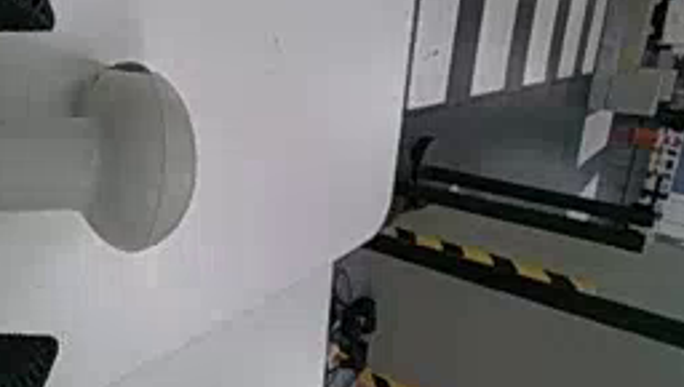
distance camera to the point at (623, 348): 2004 millimeters
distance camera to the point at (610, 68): 6043 millimeters
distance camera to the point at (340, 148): 437 millimeters
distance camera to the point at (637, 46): 7079 millimeters
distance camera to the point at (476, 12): 2794 millimeters
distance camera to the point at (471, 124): 3115 millimeters
